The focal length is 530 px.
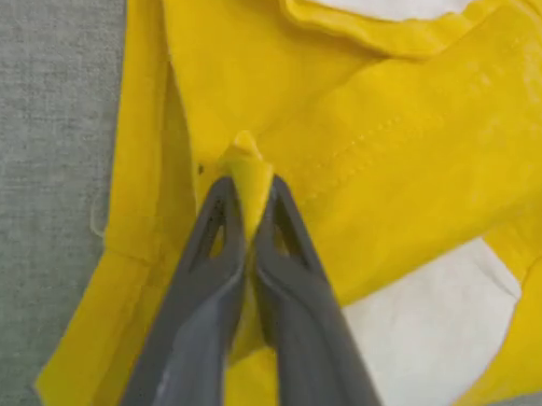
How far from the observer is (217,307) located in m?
0.076

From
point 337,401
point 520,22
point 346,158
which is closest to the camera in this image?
point 337,401

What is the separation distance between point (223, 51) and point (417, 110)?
0.049 m

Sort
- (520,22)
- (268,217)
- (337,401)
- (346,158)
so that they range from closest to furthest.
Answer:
(337,401), (268,217), (346,158), (520,22)

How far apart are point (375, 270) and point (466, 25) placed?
0.071m

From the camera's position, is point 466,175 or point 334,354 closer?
point 334,354

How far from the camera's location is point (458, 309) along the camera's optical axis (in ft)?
0.472

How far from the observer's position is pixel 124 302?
12.0 cm

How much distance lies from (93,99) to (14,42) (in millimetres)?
24

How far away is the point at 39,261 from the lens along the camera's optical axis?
4.69 inches

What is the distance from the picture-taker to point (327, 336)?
71 mm

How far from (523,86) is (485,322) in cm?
6.2

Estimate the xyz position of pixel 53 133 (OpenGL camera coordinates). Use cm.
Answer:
(-5.3, 1.7, -12.3)

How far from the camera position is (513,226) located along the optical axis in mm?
161

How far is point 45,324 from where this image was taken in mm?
119

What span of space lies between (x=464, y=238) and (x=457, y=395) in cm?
4.4

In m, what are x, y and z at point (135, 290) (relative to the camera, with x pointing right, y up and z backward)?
(-0.032, -0.020, -0.122)

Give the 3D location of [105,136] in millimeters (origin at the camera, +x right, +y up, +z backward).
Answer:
(-42, 17, -128)

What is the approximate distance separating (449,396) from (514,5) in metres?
0.104

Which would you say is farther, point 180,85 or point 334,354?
point 180,85

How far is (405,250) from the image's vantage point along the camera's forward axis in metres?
0.117

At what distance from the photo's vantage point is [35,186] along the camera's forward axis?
12.0 centimetres

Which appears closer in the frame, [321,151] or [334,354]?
[334,354]
